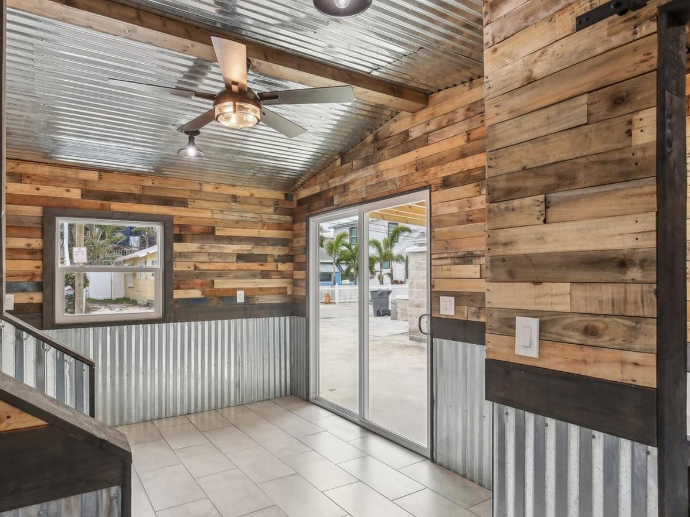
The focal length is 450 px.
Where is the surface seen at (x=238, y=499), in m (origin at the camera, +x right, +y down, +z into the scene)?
(-0.76, 1.71, 3.08)

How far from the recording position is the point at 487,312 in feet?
6.51

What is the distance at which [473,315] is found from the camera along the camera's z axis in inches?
134

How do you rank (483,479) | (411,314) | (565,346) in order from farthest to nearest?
1. (411,314)
2. (483,479)
3. (565,346)

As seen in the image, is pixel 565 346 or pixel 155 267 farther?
pixel 155 267

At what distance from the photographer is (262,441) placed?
4.13 metres

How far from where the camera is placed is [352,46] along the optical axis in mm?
3029

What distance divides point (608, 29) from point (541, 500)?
5.70 ft

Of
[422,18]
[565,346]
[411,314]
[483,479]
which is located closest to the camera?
[565,346]

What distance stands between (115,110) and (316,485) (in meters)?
3.31

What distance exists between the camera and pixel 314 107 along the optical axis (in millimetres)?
3815

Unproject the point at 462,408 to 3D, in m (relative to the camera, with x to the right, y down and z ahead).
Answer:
(0.91, 1.18, 3.49)

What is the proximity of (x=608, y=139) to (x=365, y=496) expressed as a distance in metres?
2.72

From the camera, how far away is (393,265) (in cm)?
440

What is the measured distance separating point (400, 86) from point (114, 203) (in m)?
3.15

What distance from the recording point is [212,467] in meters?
3.57

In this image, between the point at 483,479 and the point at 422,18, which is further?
the point at 483,479

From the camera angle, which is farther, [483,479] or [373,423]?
[373,423]

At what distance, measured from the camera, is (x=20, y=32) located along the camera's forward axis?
2.60 meters

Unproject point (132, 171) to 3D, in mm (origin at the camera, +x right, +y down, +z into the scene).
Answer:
(-2268, -920, 4722)

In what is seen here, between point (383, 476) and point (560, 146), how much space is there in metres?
2.79

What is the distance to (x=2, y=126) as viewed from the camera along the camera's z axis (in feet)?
6.21

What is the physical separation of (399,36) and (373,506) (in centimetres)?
311
